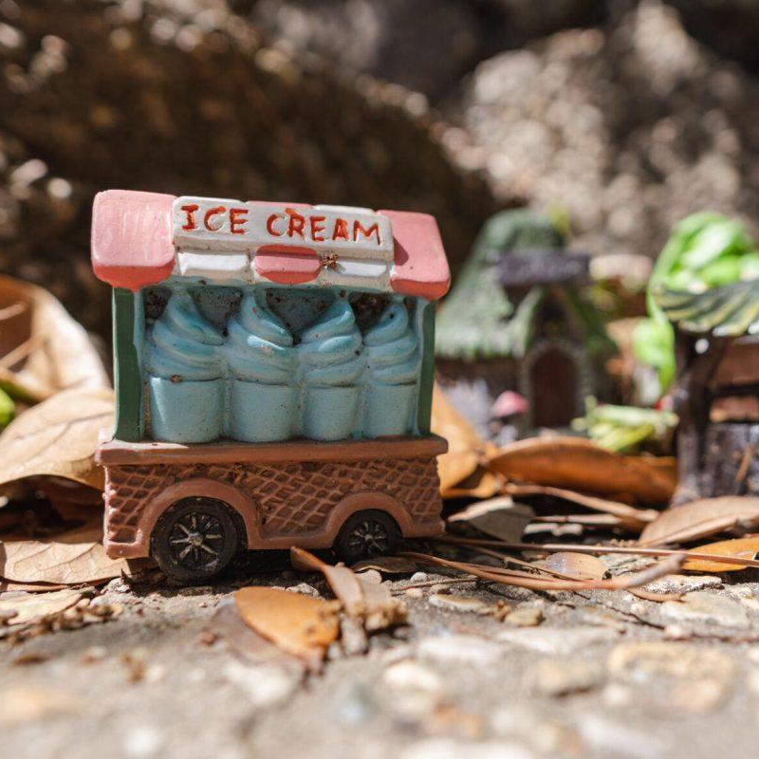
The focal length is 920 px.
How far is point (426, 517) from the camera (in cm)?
16.9
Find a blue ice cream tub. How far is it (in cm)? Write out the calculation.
Pixel: (186, 410)
Edges: (149, 403), (222, 416)
Apparent size = √((222 - 149)² + (416 - 403)²) = 74 px
Actual size ≈ 1.2 cm
Distance from the camera = focal length · actual size / apparent size = 920 · 1.2 / 74 = 14.9 cm
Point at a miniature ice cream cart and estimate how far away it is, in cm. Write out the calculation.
Pixel: (267, 378)
Edges: (256, 204), (277, 546)
Apparent size = √((277 - 256)² + (546 - 204)²) = 343 px
Actual size ≈ 5.8 cm
Distance from the camera = focal length · actual size / apparent size = 920 · 5.8 / 343 = 15.6 cm
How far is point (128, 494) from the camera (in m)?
0.15
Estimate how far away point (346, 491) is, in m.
0.16
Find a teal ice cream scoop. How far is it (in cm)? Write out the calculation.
Pixel: (258, 345)
Edges: (243, 297), (272, 383)
Apparent size = √((272 - 243)² + (383 - 297)²) = 91 px
Actual size ≈ 1.5 cm
Distance from the camera = focal length · actual size / apparent size = 920 · 1.5 / 91 = 15.2 cm
